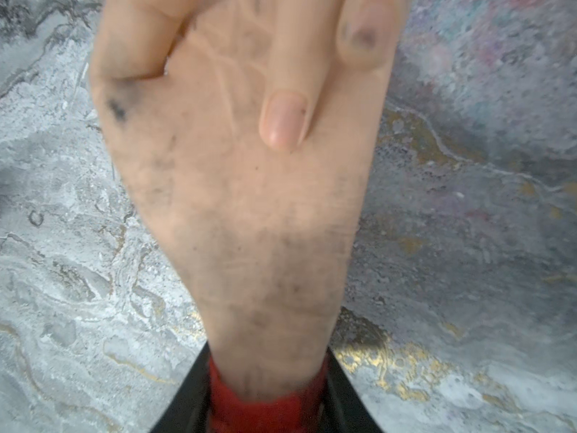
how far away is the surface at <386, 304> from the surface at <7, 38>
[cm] around 29.8 centimetres
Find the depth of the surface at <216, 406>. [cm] around 6.8 centimetres
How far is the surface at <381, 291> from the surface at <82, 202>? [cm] around 19.0 centimetres
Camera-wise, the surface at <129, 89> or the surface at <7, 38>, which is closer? the surface at <129, 89>
